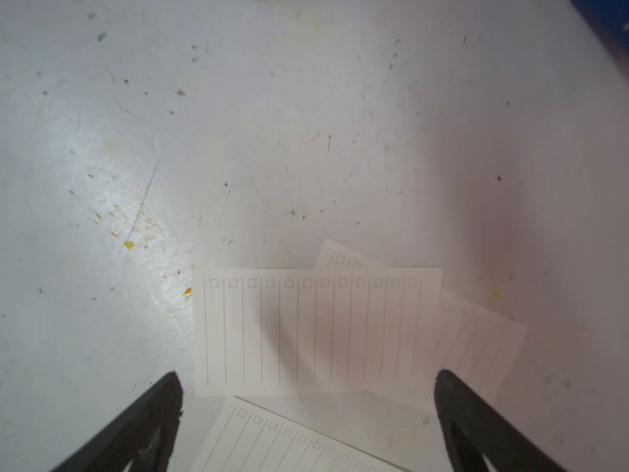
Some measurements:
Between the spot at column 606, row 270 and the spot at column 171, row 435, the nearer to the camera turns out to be the spot at column 171, row 435.
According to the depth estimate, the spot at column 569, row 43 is 14.7 centimeters from the camera.
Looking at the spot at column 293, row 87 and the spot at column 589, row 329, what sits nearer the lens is the spot at column 293, row 87.
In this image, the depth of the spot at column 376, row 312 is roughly 15.8 centimeters.
